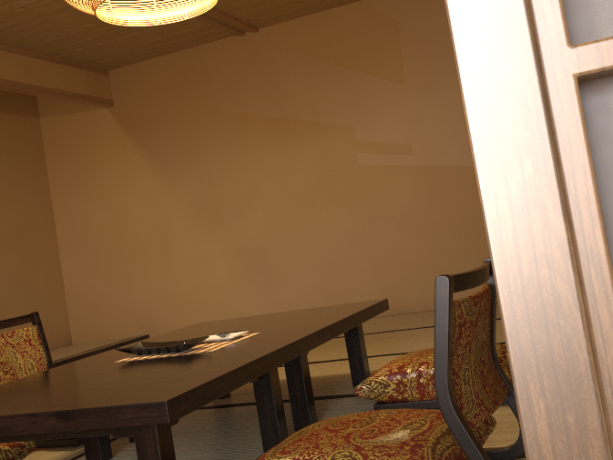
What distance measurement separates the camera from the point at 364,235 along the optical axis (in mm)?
6452

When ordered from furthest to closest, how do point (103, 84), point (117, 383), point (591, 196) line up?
point (103, 84) > point (117, 383) > point (591, 196)

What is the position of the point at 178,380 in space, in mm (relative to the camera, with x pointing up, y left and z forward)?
(-402, 344, 2168)

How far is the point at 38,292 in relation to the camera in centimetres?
715

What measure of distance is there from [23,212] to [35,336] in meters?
3.49

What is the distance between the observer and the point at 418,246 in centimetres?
631

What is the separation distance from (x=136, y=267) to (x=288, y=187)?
1.63 metres

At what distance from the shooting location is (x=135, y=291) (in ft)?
23.7

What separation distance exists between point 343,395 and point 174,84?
4258mm

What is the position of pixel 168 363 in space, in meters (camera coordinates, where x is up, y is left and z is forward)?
(-0.42, 0.44, 2.56)

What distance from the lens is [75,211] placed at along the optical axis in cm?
742

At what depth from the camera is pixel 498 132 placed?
0.26 metres

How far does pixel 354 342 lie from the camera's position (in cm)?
361

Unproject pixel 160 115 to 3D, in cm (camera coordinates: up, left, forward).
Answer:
(101, 129, 706)

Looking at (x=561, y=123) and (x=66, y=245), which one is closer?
(x=561, y=123)

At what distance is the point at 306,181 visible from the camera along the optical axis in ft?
21.7

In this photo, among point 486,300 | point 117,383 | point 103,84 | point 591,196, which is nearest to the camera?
point 591,196

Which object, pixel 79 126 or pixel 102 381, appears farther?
pixel 79 126

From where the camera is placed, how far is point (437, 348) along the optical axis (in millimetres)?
1800

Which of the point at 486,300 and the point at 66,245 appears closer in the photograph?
the point at 486,300

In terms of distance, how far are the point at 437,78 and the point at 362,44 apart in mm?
669

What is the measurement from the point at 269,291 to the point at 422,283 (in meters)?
1.29

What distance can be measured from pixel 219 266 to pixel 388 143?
1.79 meters
